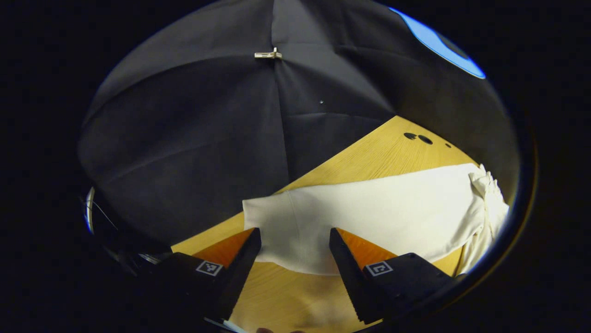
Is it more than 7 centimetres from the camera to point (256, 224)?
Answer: Yep
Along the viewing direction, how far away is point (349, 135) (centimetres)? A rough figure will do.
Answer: About 55 centimetres
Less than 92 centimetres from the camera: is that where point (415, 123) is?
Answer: Yep
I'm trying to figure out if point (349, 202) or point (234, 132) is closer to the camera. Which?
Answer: Point (349, 202)
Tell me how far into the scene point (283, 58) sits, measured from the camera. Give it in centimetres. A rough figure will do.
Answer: About 36 centimetres
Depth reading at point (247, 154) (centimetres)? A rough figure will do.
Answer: About 48 centimetres
